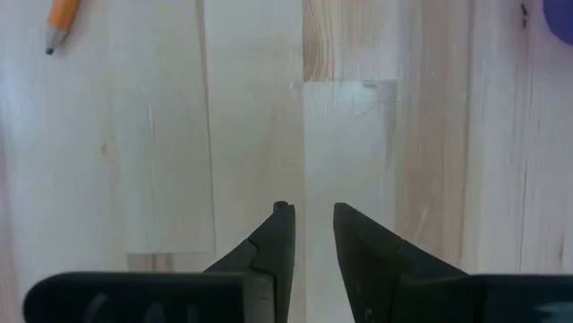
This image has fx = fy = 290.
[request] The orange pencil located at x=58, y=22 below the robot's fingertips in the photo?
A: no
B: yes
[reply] A
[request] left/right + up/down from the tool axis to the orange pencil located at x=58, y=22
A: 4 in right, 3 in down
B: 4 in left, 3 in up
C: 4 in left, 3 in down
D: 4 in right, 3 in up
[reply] B
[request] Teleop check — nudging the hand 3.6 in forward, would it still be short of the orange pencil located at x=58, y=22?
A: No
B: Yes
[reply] A
